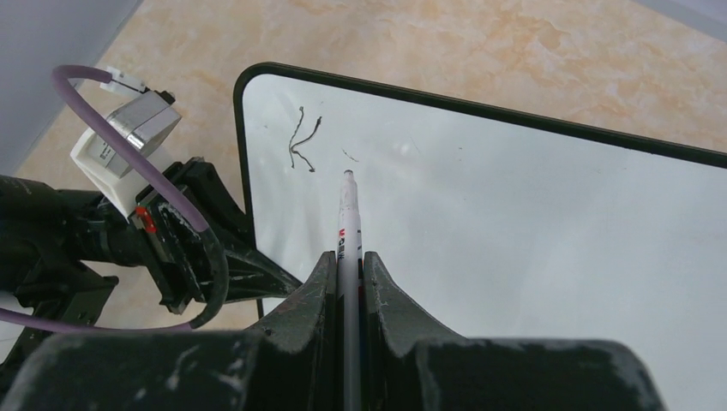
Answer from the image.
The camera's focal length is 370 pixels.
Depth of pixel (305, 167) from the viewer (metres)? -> Close to 0.236 metres.
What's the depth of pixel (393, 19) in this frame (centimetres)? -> About 43.3 centimetres from the camera.
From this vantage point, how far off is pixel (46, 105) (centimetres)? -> About 47.8 centimetres from the camera.
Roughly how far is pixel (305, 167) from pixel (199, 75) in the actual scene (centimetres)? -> 30.3 centimetres
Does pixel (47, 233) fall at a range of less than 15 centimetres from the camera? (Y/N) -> N
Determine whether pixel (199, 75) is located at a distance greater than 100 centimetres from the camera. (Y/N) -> N
